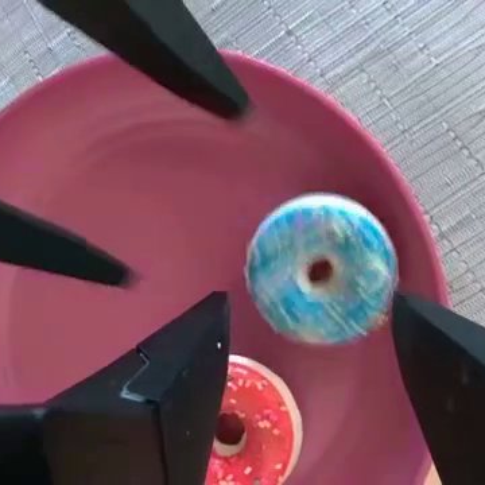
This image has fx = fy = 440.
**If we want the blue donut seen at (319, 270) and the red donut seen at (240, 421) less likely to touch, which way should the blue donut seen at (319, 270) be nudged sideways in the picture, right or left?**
right

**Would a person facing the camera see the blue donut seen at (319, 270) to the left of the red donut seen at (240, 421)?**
yes

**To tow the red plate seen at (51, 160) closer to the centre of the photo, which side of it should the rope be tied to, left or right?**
right

